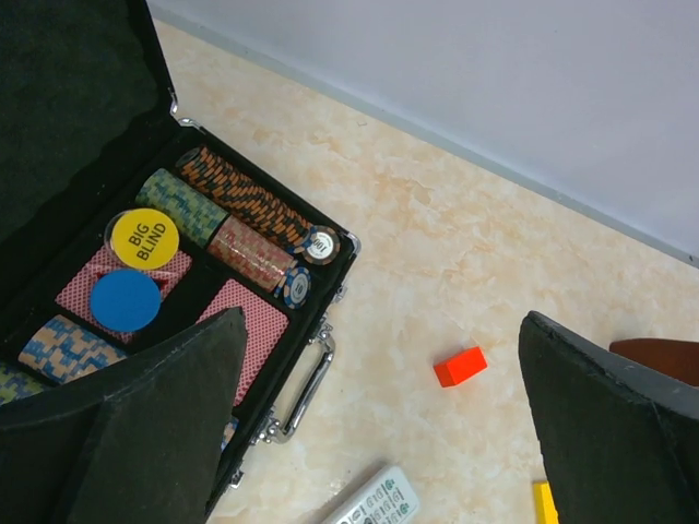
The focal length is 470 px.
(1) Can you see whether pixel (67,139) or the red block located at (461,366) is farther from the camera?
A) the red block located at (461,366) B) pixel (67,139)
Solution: A) the red block located at (461,366)
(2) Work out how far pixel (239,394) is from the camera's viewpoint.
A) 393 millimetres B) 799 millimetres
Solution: A) 393 millimetres
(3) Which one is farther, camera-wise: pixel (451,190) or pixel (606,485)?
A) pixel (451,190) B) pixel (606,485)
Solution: A) pixel (451,190)
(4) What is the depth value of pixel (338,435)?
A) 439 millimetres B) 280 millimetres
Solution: A) 439 millimetres
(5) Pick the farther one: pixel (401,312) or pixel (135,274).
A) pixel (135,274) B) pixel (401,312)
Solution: B) pixel (401,312)
